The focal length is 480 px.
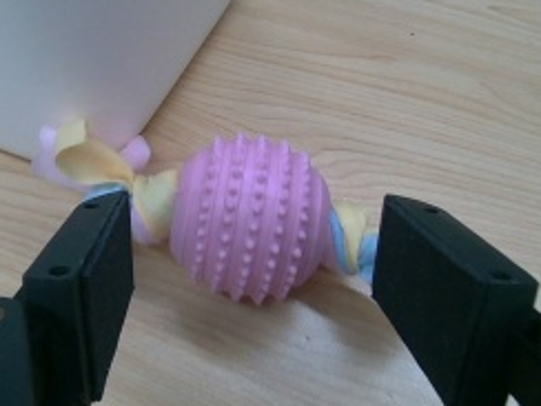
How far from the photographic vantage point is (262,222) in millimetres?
150

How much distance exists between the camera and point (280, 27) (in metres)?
0.268

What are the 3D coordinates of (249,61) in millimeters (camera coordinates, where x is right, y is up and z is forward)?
(-12, 74, 253)

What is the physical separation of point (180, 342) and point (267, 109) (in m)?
0.119

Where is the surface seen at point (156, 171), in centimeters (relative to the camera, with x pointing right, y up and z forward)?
(-5.2, 1.4, 21.3)

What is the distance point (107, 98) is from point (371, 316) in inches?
5.03

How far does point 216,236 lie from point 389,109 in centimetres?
13.1

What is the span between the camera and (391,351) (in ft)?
0.592

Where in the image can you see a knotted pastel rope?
[251, 214]

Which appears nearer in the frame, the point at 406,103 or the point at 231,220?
the point at 231,220

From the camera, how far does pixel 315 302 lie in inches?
7.37

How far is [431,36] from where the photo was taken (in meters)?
0.272

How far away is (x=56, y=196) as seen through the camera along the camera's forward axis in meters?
0.200

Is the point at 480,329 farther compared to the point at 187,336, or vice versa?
the point at 187,336

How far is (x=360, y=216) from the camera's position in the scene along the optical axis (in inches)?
6.79

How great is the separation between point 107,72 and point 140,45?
20mm

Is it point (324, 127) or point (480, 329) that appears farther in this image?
point (324, 127)

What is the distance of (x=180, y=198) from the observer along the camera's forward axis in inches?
6.15
